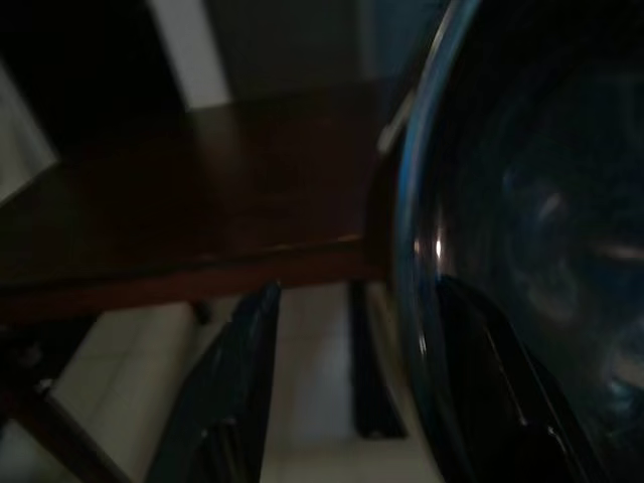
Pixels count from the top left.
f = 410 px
Looking through the camera, the bowl seen at (523, 253) is about 13.1 centimetres away.
The z-distance from the camera to the spot at pixel (459, 445) is 8.2 centimetres.
Seen from the camera, the spot at pixel (606, 338) lies further off than the spot at pixel (550, 413) by about 6.3 centimetres.
The estimated distance from the bowl seen at (523, 253) to the spot at pixel (231, 269) is 36.2 centimetres.
The distance of the spot at pixel (531, 147) from the spot at pixel (428, 140) is about 6.0 centimetres.
